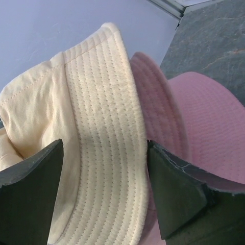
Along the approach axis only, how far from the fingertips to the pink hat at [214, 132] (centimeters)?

Approx. 2.2 centimeters.

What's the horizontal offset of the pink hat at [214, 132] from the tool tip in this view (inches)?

Right: 3.8 inches.

